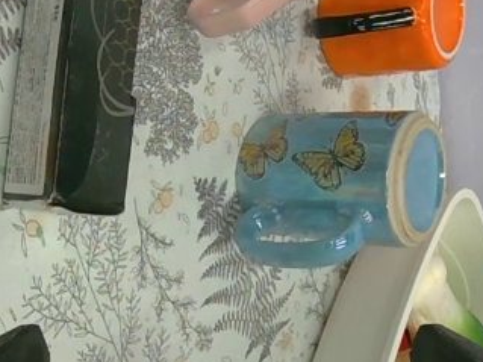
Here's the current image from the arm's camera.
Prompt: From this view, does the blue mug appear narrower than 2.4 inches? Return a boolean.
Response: false

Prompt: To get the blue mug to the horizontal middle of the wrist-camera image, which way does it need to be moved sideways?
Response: left

